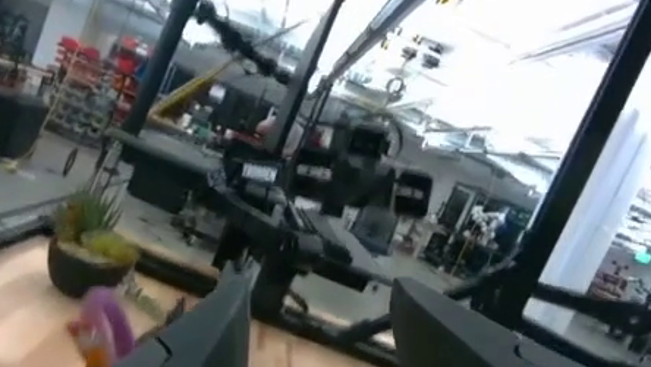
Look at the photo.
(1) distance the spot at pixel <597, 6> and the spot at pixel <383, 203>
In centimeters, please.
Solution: 406.7 cm
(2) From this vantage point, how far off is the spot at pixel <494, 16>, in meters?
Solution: 4.267 m
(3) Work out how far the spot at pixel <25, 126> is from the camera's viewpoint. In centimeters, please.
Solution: 403.4 cm
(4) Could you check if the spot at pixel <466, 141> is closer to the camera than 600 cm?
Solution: yes
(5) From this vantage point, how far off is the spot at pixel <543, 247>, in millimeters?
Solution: 732 mm
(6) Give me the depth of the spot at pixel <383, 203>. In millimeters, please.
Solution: 607 mm
